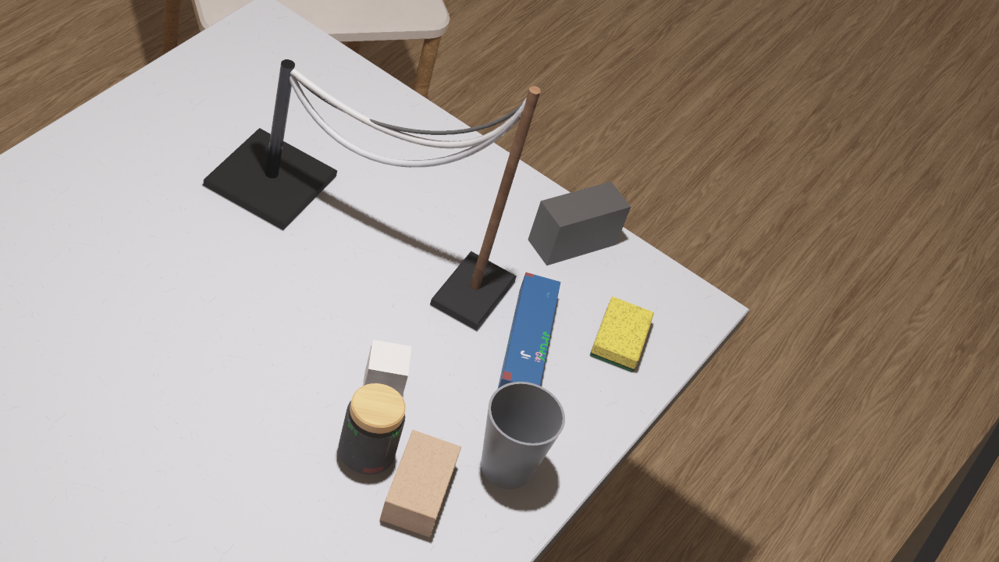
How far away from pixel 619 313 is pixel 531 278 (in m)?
0.122

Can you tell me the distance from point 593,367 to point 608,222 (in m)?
0.213

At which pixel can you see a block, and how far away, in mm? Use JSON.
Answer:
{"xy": [578, 222], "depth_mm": 2017}

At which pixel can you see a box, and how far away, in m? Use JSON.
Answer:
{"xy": [530, 330], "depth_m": 1.924}

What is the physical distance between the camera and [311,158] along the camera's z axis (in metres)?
2.075

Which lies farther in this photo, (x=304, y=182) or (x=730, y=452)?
(x=730, y=452)

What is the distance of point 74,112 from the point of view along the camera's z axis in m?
2.058

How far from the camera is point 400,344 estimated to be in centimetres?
183.3

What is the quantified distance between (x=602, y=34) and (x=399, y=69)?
1.692ft

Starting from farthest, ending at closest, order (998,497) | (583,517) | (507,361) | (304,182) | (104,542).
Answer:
(998,497) → (583,517) → (304,182) → (507,361) → (104,542)

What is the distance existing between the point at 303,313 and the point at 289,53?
488 mm

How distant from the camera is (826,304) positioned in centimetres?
311.4

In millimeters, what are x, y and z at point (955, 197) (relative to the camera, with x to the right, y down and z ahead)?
(1010, -184, 3427)

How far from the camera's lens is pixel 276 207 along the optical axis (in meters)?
2.001

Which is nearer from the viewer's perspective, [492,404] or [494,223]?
[492,404]

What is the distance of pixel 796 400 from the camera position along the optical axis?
2924 millimetres

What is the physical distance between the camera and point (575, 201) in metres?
2.040

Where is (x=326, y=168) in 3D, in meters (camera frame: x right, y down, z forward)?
(-0.231, -0.151, 2.068)

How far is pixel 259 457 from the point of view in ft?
5.771
